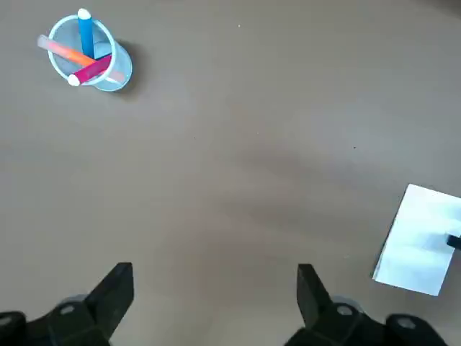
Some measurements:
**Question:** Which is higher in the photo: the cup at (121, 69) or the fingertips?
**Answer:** The cup at (121, 69).

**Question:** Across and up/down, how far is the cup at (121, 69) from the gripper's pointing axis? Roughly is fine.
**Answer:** Left: 7 inches, up: 7 inches.

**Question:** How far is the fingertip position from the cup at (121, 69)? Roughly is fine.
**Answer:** Roughly 15 inches.

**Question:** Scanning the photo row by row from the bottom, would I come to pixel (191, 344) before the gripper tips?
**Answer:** Yes.

